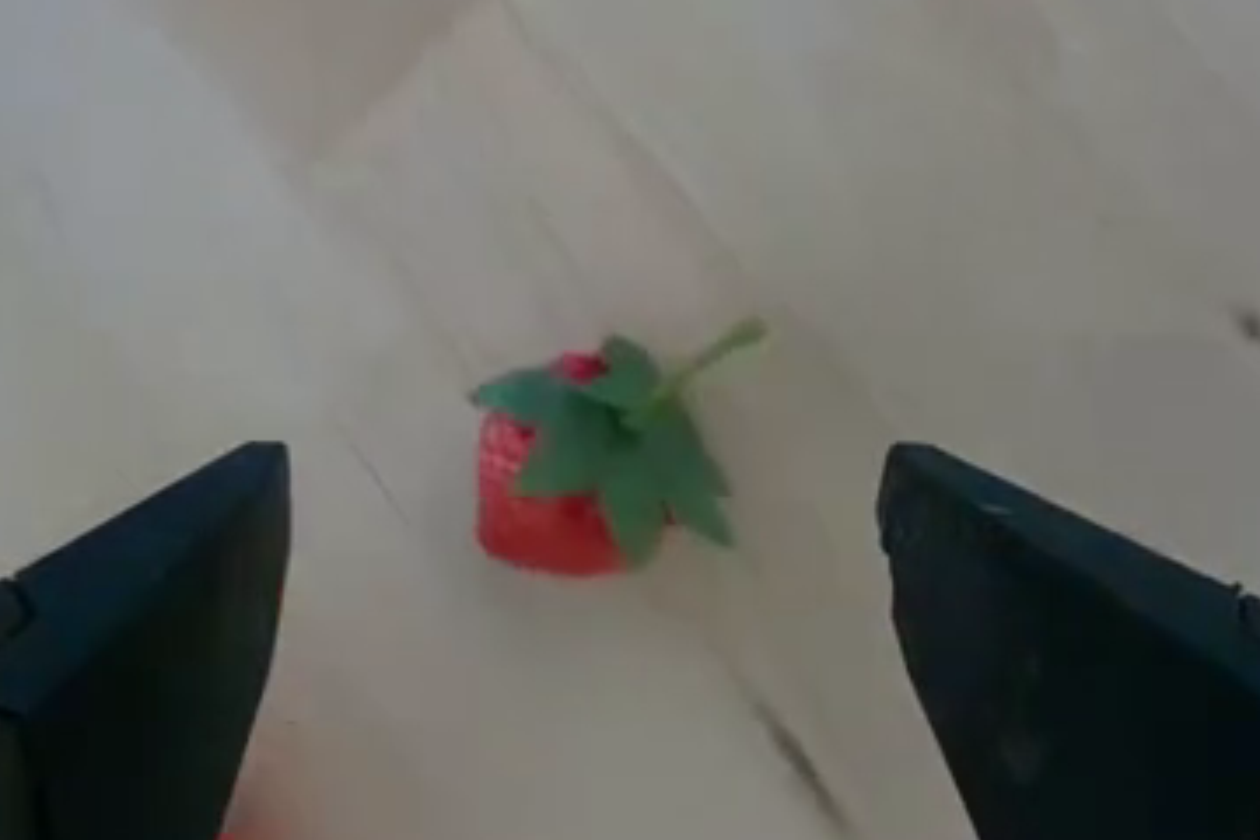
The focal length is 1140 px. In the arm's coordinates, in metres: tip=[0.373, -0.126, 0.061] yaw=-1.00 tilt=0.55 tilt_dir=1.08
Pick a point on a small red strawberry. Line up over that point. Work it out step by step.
Small red strawberry: pixel (600, 474)
Spot straight below the gripper: (671, 475)
Gap right in the picture ≈ -0.009 m
Gap up in the picture ≈ 0.001 m
Picture right, in the arm's axes = (cos(yaw), sin(yaw)) = (cos(-1.00), sin(-1.00)) = (0.540, -0.841)
Picture up, in the arm's axes = (-sin(yaw), cos(yaw)) = (0.841, 0.540)
Move = gap right * picture right + gap up * picture up = -0.009 * (0.540, -0.841) + 0.001 * (0.841, 0.540) = (-0.004, 0.008) m
Goal = tip + move = (0.373, -0.126) + (-0.004, 0.008) = (0.369, -0.118) m
Length of the move = sqrt((-0.004)^2 + 0.008^2) = 0.009 m
Lined up before moving (within 0.02 m)? 0.009 < 0.02, so yes
